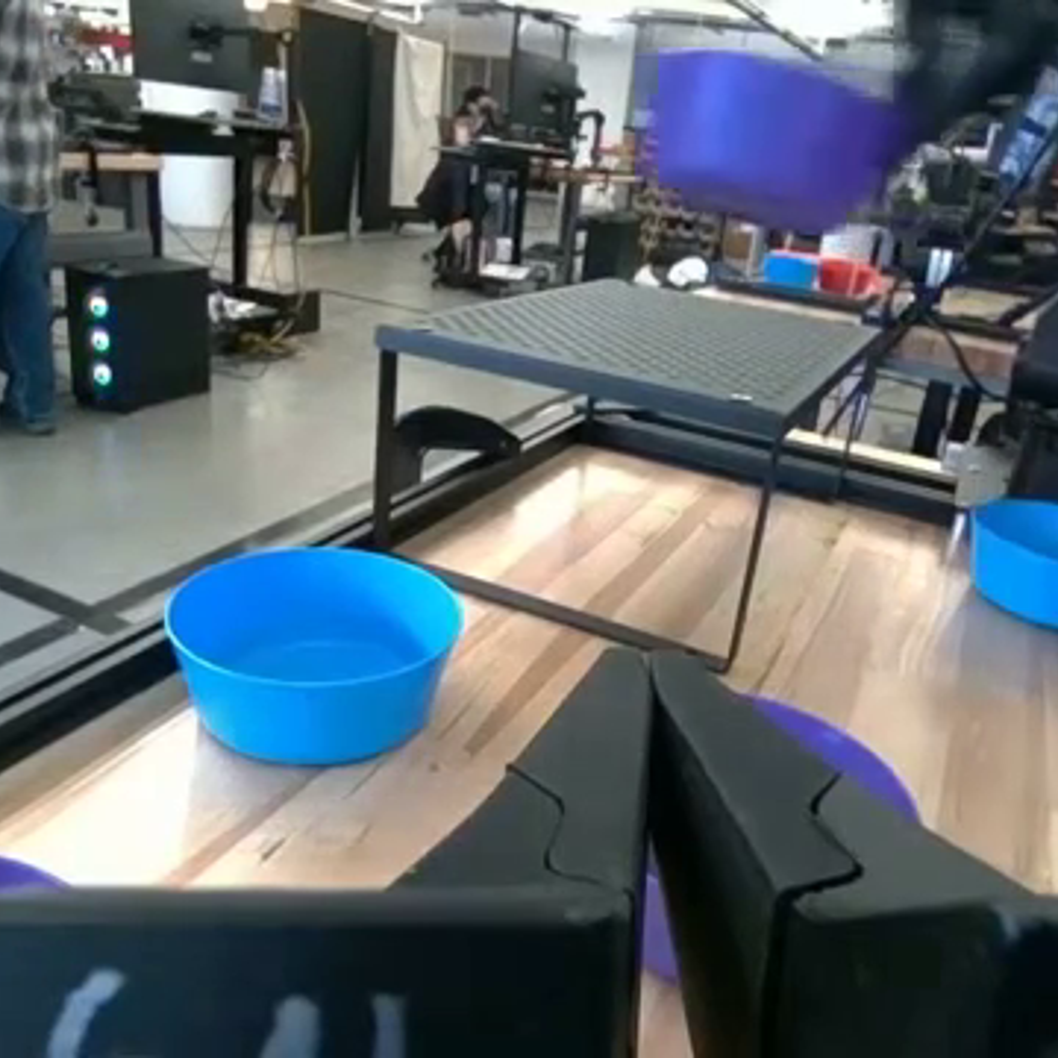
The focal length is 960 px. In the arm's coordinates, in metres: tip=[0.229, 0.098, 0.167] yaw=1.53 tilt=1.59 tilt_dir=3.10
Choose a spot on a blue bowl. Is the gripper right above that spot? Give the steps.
Blue bowl: pixel (312, 630)
Going straight down, the gripper lands: below the picture
Error right in the picture ≈ -0.111 m
Error up in the picture ≈ 0.298 m
Picture right, in the arm's axes = (cos(yaw), sin(yaw)) = (cos(1.53), sin(1.53)) = (0.041, 0.999)
Picture up, in the arm's axes = (-sin(yaw), cos(yaw)) = (-0.999, 0.041)
Move = error right × picture right + error up × picture up = -0.111 × (0.041, 0.999) + 0.298 × (-0.999, 0.041) = (-0.302, -0.099) m
New position = tip + move = (0.229, 0.098) + (-0.302, -0.099) = (-0.073, -0.001) m
Length of the move = √((-0.302)² + (-0.099)²) = 0.318 m
Lined up (within 0.02 m)? 0.318 ≥ 0.02, so no
